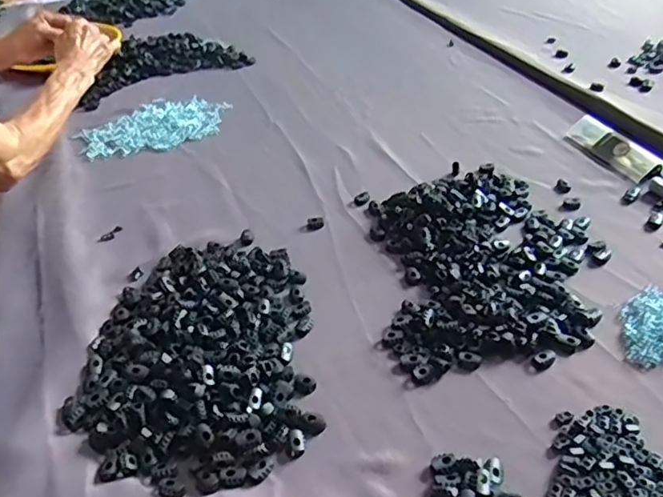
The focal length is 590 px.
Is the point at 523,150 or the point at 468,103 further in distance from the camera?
the point at 468,103

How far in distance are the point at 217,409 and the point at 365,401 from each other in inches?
5.43

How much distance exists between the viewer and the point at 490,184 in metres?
0.80

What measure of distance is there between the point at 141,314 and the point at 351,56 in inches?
31.53

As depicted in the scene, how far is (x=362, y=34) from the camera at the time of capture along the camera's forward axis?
135.7 centimetres

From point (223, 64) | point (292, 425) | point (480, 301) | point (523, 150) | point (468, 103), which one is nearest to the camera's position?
point (292, 425)

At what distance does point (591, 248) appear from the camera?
2.331 ft

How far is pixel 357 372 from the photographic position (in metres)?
0.59

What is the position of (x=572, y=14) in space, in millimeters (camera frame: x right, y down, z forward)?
(560, -547, 1358)

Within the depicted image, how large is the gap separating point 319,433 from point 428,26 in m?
1.11

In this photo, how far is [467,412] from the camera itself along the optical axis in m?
0.55

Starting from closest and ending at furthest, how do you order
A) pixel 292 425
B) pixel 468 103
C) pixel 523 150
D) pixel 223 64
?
pixel 292 425
pixel 523 150
pixel 468 103
pixel 223 64

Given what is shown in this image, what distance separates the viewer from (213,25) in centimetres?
150.6

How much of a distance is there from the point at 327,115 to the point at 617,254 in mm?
552

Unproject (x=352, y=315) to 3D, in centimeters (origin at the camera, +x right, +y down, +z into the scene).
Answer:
(2.3, 7.3, 65.0)

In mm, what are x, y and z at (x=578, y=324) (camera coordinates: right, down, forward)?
(257, 79, 609)

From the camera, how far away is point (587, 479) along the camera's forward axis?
18.92 inches

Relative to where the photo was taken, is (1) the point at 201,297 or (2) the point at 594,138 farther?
(2) the point at 594,138

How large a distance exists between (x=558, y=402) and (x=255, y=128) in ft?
2.25

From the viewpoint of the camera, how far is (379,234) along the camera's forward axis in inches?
30.00

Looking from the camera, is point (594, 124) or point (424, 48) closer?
point (594, 124)

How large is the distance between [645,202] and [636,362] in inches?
11.54

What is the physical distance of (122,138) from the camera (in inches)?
40.28
